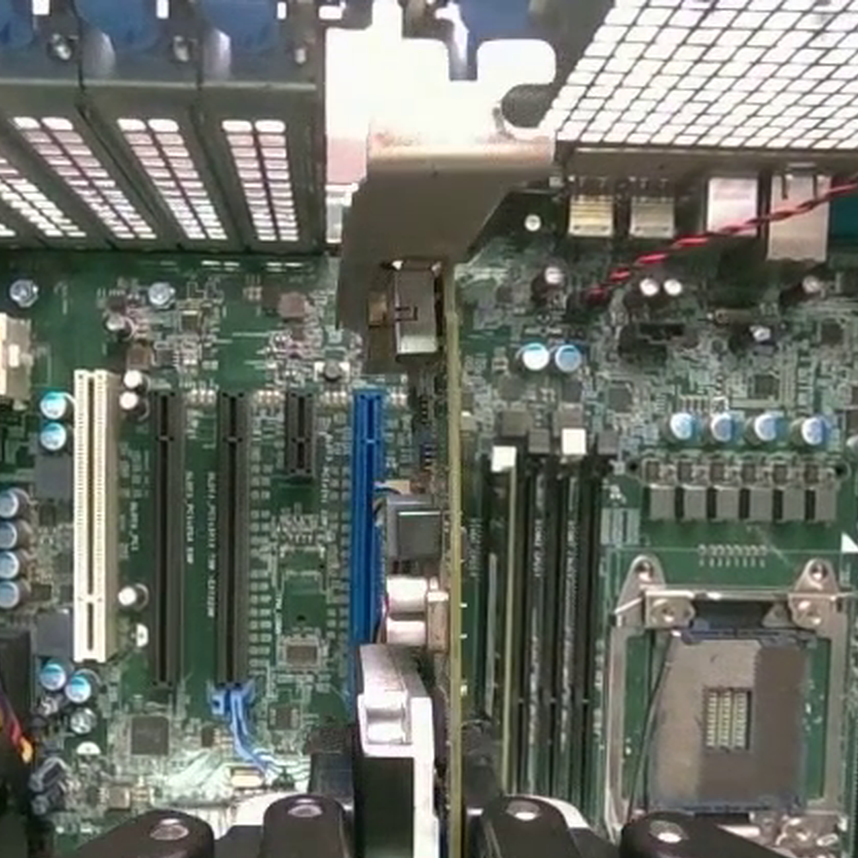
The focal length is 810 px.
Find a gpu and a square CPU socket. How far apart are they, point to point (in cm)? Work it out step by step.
Gpu: at (406, 782), depth ≈ 12.1 cm
Square CPU socket: at (723, 712), depth ≈ 25.9 cm
Offset in the image plane ≈ 11.5 cm
Depth offset = 25.9 − 12.1 = 13.8 cm
Distance = √(offset in the image plane² + depth offset²) = √(11.5² + 13.8²) = 18.0 cm
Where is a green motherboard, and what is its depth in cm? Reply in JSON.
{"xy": [289, 618], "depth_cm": 25.7}
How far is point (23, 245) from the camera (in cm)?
24.9
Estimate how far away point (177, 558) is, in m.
0.254
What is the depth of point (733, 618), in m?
0.257
